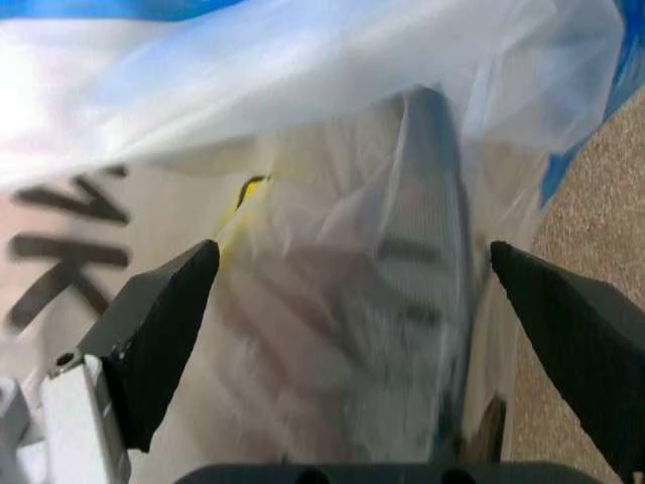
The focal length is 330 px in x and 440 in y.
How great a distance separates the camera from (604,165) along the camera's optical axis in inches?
10.98

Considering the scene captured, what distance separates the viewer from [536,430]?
26.1 cm

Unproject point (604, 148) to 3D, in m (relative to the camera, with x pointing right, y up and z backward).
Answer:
(0.248, 0.063, -0.281)

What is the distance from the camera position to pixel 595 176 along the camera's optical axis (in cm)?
28.1

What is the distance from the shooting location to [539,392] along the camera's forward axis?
266mm

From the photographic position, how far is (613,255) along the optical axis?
0.263m

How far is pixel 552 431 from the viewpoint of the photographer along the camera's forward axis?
0.256 meters

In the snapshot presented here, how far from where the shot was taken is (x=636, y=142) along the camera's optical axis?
27.1 cm

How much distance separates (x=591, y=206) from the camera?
0.913 feet

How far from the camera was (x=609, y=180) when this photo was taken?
0.903 ft
